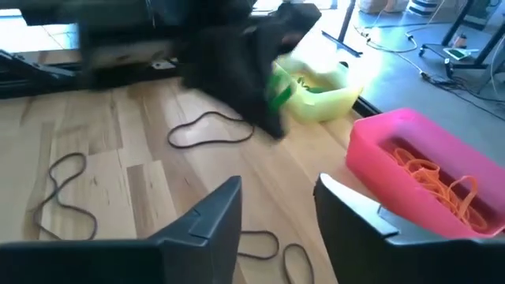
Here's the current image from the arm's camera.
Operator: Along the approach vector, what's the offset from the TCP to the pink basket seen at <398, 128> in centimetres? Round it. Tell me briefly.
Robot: 29 cm.
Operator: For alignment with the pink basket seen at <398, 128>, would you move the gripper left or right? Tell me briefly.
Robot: I'm going with right.
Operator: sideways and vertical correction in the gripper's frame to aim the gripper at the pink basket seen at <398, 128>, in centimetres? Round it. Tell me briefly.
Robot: The gripper should go 21 cm right and 7 cm down.
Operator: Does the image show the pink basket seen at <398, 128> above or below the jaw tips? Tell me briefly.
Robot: In the image, the pink basket seen at <398, 128> is above the jaw tips.
